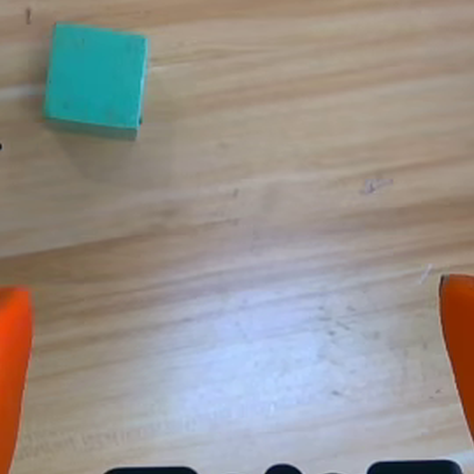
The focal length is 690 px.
Compute the depth of the teal-green cube in camera coordinates.
Along the camera's viewing axis, the teal-green cube is 11.4 inches out.

How much jaw opening does the teal-green cube require?
To fit around the teal-green cube, the fingers should spread 1.6 inches.

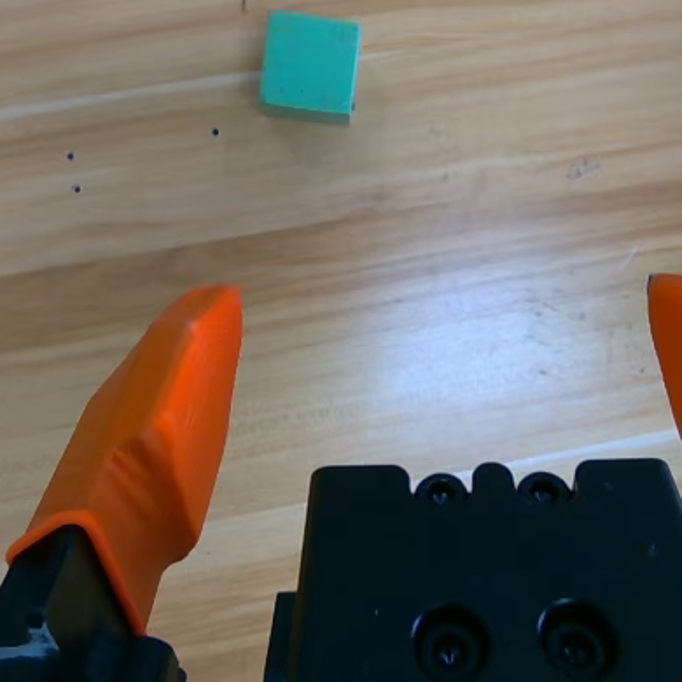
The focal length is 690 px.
Compute the depth of the green cube in camera coordinates.
Along the camera's viewing axis, the green cube is 11.7 inches out.

How much jaw opening does the green cube require?
To fit around the green cube, the fingers should spread 1.7 inches.

